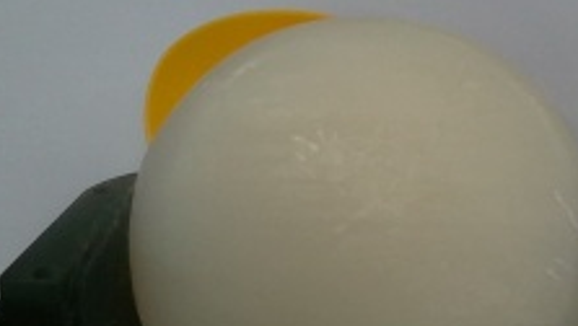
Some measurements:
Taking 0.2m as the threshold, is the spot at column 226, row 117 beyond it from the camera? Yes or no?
no
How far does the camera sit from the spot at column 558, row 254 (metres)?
approximately 0.072m
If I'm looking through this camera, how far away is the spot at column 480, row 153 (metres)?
approximately 0.071m
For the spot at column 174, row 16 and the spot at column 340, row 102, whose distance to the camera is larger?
the spot at column 174, row 16
